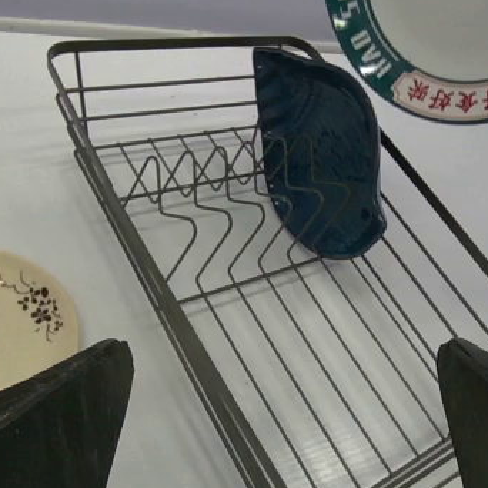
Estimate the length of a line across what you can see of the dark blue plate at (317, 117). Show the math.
Physical span ≈ 16.8 cm
Edge pixels: (312, 60), (332, 258)
Apparent span = sqrt((332 - 312)^2 + (258 - 60)^2) = 199 px
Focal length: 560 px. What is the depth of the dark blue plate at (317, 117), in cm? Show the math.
Depth = focal length * physical span / apparent span = 560 * 16.8 / 199 = 47.3 cm
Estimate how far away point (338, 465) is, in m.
0.426
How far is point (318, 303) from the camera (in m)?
0.505
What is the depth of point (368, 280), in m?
0.544
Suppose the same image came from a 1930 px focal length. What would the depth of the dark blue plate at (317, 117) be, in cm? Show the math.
Depth = focal length * physical span / apparent span = 1930 * 16.8 / 199 = 162.9 cm
